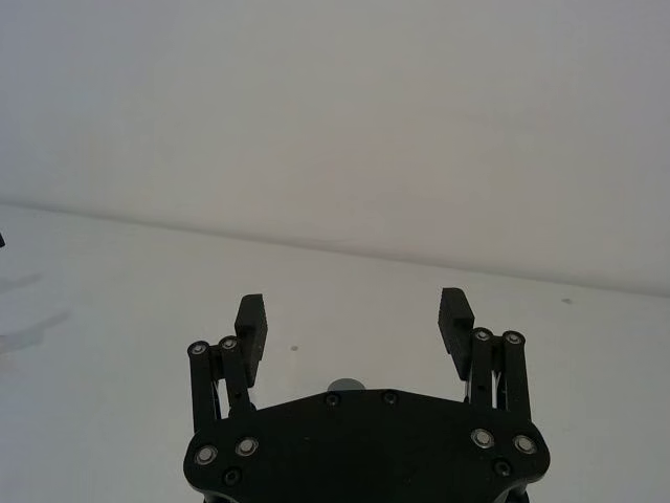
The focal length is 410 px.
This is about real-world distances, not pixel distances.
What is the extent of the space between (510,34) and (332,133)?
8.94 inches

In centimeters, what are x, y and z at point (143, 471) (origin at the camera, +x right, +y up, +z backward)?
(-14.0, -15.9, -29.4)

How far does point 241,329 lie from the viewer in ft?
0.530

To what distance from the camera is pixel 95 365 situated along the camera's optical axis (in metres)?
0.378

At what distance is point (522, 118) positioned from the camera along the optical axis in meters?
0.475

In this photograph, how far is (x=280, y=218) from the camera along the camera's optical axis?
613mm

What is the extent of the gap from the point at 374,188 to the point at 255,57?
0.220 m

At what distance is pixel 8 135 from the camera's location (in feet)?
2.076

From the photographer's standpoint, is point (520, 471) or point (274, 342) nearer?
point (520, 471)

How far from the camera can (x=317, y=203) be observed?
58.6 cm

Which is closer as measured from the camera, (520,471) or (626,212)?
(520,471)

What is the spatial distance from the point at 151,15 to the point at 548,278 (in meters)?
0.621

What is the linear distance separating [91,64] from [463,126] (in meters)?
0.492

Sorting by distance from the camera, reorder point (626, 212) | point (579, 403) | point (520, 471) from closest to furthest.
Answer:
point (520, 471) → point (579, 403) → point (626, 212)

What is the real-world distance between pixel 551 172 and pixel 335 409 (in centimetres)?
48.7

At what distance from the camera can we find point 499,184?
1.711 ft

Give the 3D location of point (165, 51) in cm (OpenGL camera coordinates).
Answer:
(-21.6, 25.2, -51.5)

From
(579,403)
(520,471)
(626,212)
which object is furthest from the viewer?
(626,212)

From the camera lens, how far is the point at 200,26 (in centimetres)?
49.0

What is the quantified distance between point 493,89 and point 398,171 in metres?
0.146

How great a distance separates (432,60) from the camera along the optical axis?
46.0cm

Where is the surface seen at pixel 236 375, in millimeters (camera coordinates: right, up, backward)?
(-35, -44, -144)
